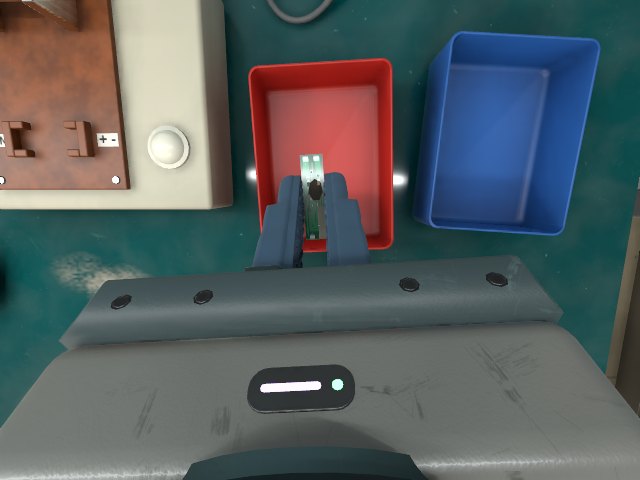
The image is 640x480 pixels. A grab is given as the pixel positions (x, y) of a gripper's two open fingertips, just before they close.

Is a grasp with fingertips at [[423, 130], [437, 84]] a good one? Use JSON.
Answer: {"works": false, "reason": "too_narrow"}

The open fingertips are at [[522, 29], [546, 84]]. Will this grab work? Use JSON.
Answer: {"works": false, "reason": "off_balance"}

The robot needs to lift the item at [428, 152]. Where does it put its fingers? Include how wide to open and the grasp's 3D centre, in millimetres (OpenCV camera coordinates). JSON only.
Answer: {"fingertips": [[518, 150], [580, 155]], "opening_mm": 52, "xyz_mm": [192, -73, 249]}

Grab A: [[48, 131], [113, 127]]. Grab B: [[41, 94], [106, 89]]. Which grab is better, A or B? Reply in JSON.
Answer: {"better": "A", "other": "misses"}

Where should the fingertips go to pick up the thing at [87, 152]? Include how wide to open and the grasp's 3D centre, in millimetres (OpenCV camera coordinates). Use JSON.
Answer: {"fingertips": [[55, 140], [109, 140]], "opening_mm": 38, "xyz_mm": [-170, -71, 213]}

